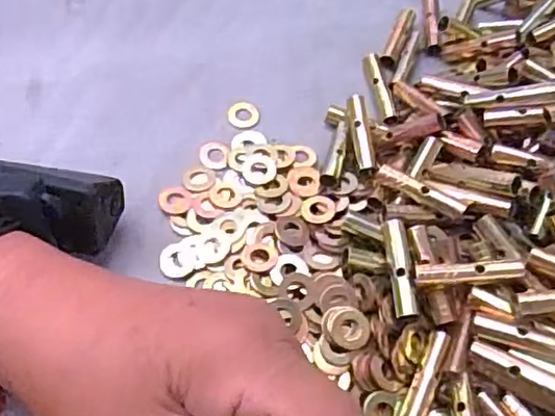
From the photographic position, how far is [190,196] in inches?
11.72

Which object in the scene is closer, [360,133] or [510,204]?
[510,204]

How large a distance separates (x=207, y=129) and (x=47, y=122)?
8.0cm

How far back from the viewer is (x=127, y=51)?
337 millimetres

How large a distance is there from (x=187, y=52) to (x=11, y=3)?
0.108 metres

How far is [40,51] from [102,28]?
3.6 centimetres

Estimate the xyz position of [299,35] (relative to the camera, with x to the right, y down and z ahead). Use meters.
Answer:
(0.013, -0.101, 0.363)

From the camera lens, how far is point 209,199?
297 millimetres

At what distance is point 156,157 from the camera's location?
0.306 meters

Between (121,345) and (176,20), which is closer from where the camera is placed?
(121,345)

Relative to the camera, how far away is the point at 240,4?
1.206 feet

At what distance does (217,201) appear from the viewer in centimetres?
29.7

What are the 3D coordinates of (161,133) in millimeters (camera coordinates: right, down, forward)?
(-59, -38, 315)

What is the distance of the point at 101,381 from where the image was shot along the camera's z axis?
182 millimetres

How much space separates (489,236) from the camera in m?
0.268

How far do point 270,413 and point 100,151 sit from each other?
17.2 cm

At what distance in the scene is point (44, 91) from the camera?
1.048ft

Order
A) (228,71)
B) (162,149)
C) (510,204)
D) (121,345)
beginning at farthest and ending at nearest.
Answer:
1. (228,71)
2. (162,149)
3. (510,204)
4. (121,345)

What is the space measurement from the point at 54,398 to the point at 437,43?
281 millimetres

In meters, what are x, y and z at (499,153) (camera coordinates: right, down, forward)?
(0.103, -0.025, 0.290)

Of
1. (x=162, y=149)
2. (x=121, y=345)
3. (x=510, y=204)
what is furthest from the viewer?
(x=162, y=149)

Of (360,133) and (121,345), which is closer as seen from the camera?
(121,345)

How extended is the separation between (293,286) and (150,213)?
7.7 cm
